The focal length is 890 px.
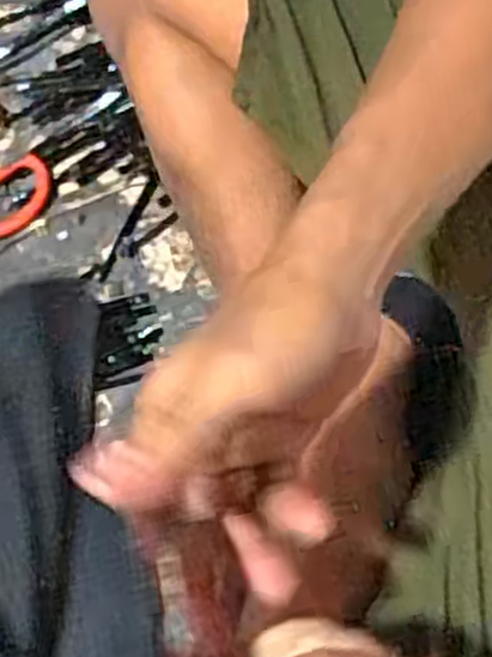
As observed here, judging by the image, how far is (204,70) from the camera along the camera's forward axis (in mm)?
514

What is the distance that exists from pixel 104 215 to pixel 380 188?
341 millimetres

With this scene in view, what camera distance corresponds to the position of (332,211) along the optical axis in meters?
0.35

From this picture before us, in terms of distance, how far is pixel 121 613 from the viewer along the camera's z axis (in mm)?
276

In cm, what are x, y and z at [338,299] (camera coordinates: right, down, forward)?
(3.4, -1.1, 33.1)

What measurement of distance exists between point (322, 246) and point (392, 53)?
3.88 inches

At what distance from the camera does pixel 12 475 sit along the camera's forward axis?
326 mm

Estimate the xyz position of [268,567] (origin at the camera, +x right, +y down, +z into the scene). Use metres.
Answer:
(0.008, 0.091, 0.352)

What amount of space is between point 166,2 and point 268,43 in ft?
0.21

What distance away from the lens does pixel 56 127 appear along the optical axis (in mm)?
658

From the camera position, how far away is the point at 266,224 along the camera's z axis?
0.54 m

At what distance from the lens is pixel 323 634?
0.32 meters

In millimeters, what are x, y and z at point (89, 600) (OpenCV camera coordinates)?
(-49, 83, 282)

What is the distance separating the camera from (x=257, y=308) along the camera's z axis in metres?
0.33

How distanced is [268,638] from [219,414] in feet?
0.28

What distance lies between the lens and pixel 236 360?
0.31 meters
